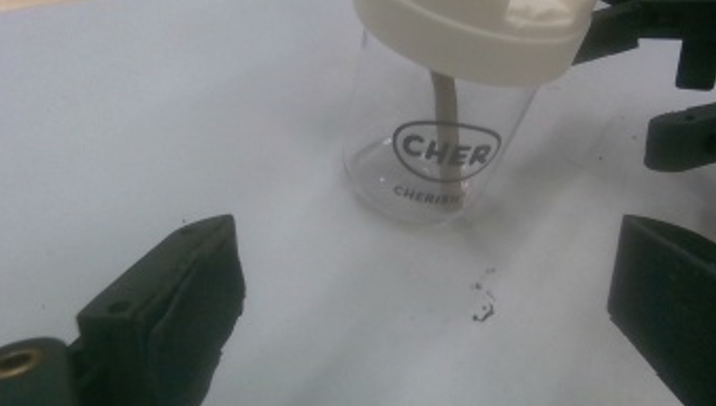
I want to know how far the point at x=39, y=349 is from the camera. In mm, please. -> Roughly 63 mm.
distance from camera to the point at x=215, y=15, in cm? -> Roughly 31.5 cm.
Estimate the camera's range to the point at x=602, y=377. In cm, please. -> Roughly 17.7 cm.
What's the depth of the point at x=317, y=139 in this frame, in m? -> Roughly 0.246 m.
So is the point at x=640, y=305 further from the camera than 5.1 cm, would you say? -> Yes.
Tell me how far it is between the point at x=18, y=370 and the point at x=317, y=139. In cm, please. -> Roughly 19.6 cm.
